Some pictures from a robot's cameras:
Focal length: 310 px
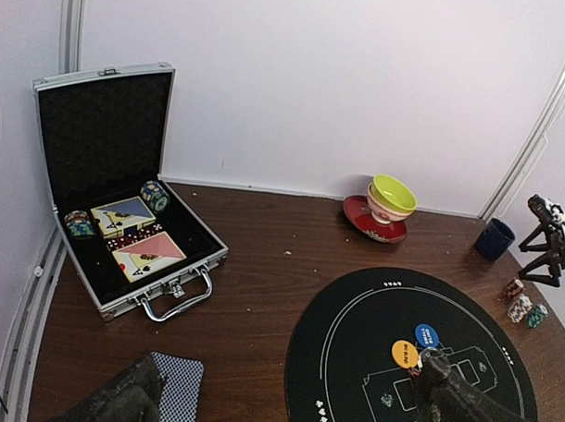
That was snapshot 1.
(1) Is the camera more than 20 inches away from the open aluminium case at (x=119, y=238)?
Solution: No
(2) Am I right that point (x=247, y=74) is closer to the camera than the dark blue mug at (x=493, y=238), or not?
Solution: Yes
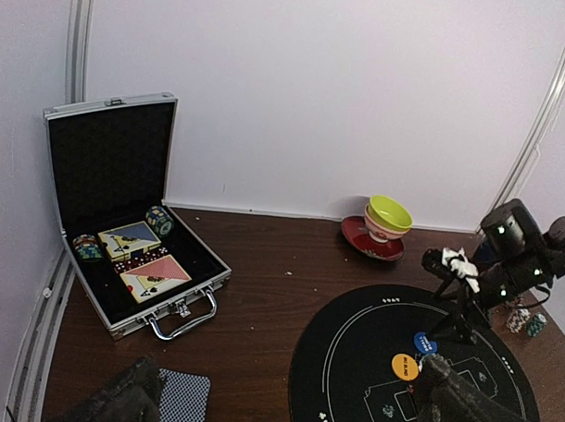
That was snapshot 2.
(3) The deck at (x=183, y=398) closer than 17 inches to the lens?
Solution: Yes
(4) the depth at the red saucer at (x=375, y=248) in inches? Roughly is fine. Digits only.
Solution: 26
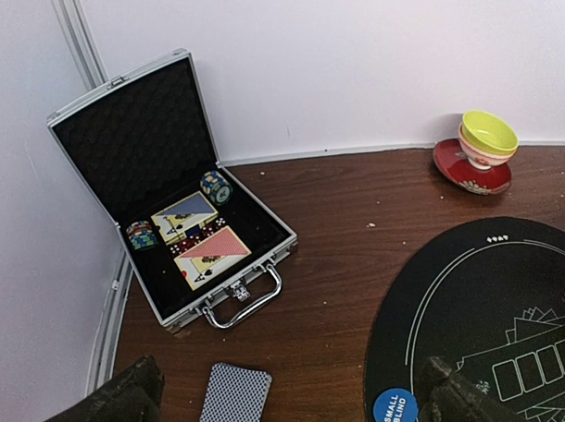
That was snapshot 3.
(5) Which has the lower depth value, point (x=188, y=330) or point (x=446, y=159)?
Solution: point (x=188, y=330)
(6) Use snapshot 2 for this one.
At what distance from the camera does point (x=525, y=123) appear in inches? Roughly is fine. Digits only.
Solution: 29
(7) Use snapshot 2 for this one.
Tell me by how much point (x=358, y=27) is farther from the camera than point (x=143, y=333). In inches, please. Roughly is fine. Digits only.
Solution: 6
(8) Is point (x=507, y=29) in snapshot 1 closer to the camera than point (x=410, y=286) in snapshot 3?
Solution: No
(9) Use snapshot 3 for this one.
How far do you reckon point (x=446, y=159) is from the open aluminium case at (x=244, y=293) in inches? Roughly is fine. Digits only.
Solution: 17
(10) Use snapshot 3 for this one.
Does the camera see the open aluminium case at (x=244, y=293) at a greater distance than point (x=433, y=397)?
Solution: Yes
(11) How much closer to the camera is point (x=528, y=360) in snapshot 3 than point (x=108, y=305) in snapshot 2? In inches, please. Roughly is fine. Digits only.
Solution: 4
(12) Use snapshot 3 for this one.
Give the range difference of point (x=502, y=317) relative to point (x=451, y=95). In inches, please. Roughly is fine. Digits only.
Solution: -7
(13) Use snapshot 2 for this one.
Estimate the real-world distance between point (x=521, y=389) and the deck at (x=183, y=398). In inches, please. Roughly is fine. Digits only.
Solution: 23
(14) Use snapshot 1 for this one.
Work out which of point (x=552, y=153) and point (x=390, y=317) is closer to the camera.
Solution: point (x=390, y=317)
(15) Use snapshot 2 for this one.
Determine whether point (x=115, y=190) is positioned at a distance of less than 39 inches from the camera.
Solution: Yes
